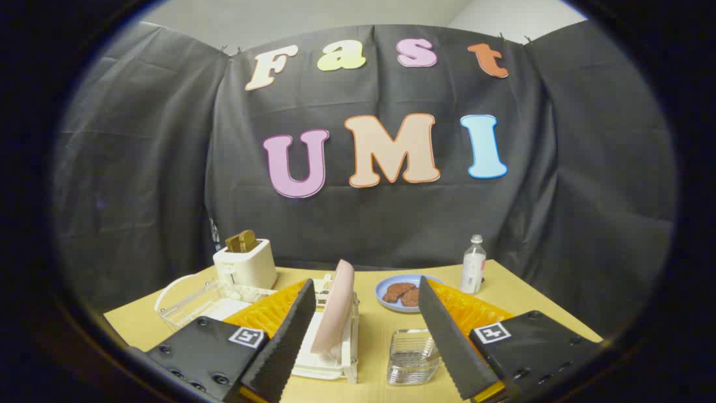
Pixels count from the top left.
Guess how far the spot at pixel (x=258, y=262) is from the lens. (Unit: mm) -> The distance from the camera to the spot at pixel (x=258, y=262) is 515 millimeters.
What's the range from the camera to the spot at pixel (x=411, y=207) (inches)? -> The camera is separated from the spot at pixel (x=411, y=207) by 31.8 inches.
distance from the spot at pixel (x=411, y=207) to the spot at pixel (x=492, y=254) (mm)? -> Taking depth into account, the spot at pixel (x=411, y=207) and the spot at pixel (x=492, y=254) are 429 millimeters apart.
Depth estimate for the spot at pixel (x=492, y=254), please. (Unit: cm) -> Along the camera's viewing axis, the spot at pixel (x=492, y=254) is 74.4 centimeters out.
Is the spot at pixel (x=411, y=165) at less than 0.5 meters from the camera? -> no
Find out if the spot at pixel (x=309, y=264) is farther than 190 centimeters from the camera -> no
